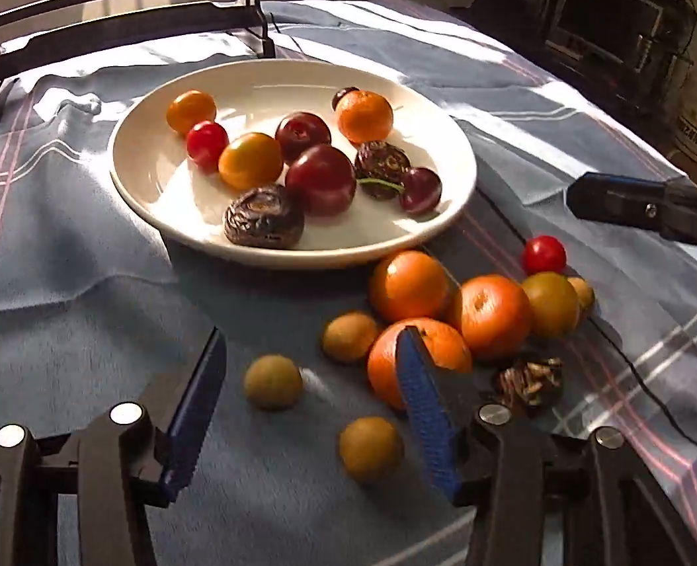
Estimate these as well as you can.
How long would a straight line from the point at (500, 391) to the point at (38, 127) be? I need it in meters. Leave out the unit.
0.415
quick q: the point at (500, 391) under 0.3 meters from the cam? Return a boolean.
True
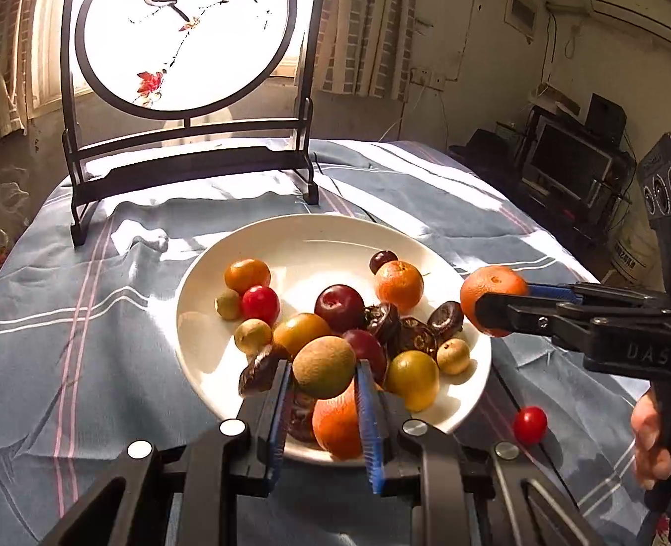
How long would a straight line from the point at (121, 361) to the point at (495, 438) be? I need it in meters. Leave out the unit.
0.290
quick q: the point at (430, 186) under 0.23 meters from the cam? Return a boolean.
False
